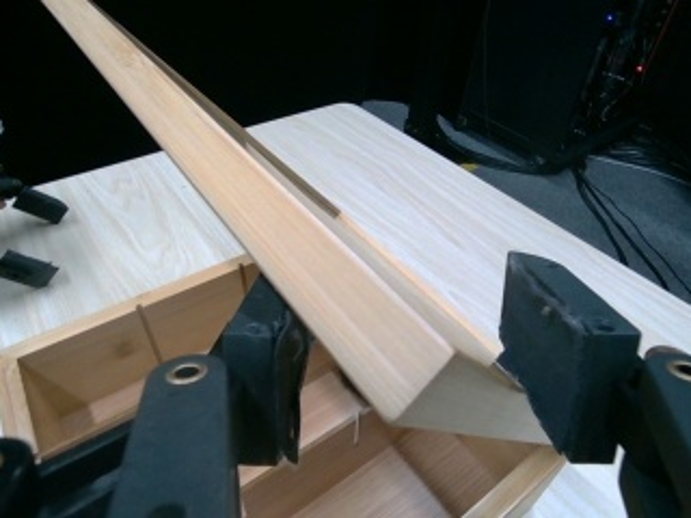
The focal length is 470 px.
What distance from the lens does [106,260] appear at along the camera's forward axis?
1.455 feet

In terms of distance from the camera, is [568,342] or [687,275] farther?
[687,275]

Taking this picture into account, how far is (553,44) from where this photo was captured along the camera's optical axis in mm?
1499

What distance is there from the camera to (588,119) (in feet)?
5.786

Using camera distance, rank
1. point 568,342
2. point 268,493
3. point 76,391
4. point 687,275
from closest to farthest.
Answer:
1. point 568,342
2. point 268,493
3. point 76,391
4. point 687,275

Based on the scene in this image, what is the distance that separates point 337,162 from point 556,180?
1380mm

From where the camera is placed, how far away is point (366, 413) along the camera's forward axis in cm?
25.4

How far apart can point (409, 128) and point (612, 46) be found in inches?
30.95

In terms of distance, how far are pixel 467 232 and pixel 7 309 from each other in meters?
0.422

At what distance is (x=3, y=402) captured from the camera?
0.251 m

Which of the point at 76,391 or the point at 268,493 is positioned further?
the point at 76,391

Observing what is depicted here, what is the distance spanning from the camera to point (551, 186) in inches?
65.72

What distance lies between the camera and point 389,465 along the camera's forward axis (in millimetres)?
299

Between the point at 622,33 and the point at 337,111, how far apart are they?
1.536 meters

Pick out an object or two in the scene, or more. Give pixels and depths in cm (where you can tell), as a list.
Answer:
- box (72,365): 29.6 cm
- lid (266,203)

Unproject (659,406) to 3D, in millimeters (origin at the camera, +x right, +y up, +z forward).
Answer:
(40, -19, 57)

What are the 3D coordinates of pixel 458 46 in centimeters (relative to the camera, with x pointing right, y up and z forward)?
(41.1, 76.8, 167.1)

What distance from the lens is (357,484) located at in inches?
11.41
